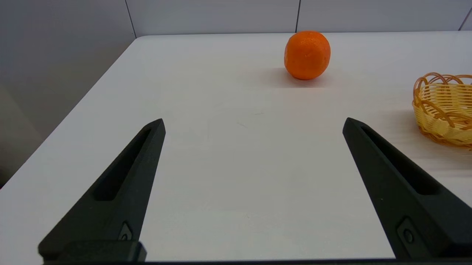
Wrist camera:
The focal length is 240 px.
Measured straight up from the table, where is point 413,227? Approx. 13.0 centimetres
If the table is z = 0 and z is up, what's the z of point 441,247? Approx. 13.5 centimetres
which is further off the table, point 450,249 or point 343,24 Point 450,249
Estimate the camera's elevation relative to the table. Approx. 20.0 centimetres
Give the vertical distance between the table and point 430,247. Approx. 13.2 centimetres
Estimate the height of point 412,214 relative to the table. Approx. 13.2 centimetres
